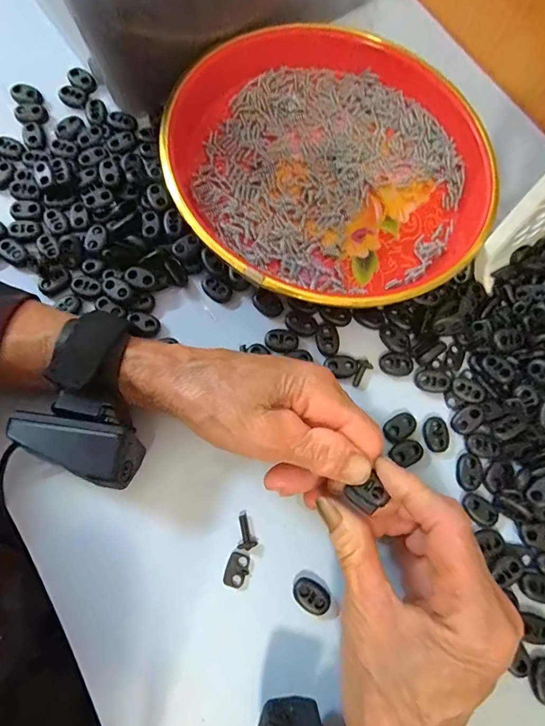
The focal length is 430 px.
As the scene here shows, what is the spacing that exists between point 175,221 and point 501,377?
0.23 metres

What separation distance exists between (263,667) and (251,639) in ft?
0.05

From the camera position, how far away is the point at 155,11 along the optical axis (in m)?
0.26

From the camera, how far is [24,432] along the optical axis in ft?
0.75

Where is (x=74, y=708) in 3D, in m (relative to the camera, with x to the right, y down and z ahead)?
(-0.113, 0.197, 0.242)

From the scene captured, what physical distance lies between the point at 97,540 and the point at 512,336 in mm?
277

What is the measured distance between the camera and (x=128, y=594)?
0.23 m

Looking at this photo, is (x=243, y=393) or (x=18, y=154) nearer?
(x=243, y=393)

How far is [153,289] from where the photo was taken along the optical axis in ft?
0.91

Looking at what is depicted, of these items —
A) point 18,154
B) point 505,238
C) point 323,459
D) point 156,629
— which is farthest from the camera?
point 18,154

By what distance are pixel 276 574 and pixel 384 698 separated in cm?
8.6

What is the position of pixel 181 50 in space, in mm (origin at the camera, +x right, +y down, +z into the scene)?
(-64, -220, 300)

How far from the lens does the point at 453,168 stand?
0.31 meters

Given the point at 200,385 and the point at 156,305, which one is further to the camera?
the point at 156,305

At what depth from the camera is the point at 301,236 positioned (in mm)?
279

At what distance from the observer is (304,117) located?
30.9cm

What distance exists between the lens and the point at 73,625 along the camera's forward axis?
8.90 inches

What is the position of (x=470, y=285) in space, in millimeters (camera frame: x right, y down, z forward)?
(132, -52, 285)

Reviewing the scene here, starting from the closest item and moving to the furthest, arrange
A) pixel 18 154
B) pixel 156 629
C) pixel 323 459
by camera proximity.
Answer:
1. pixel 323 459
2. pixel 156 629
3. pixel 18 154

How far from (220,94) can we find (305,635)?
0.35 m

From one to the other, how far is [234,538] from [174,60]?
329 millimetres

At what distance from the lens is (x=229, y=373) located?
20.9cm
